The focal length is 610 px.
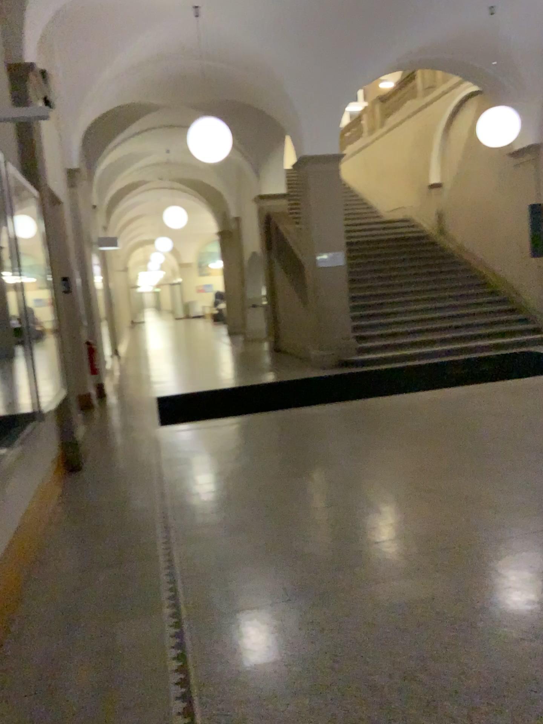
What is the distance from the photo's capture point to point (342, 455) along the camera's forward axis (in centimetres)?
493

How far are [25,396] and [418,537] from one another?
224cm

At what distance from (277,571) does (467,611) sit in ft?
2.93

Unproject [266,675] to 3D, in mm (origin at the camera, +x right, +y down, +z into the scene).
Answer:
(-16, 1145, 2154)

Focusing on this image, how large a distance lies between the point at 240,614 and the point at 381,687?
73 cm

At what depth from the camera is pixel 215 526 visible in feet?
11.7

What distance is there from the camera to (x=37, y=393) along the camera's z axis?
11.8ft

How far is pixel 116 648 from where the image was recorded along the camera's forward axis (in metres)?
2.41

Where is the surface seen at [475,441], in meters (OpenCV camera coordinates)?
(1.64, 0.70, 4.84)

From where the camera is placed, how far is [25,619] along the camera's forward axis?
2668 mm

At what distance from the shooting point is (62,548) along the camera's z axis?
3.41 m

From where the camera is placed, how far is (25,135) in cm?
471

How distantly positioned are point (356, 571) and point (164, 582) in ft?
3.02

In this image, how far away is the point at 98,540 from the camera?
3484 millimetres

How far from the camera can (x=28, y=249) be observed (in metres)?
3.60

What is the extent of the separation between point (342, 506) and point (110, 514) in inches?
58.2

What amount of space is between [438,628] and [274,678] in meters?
0.68

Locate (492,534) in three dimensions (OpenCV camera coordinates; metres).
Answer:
(1.15, 0.93, 3.13)
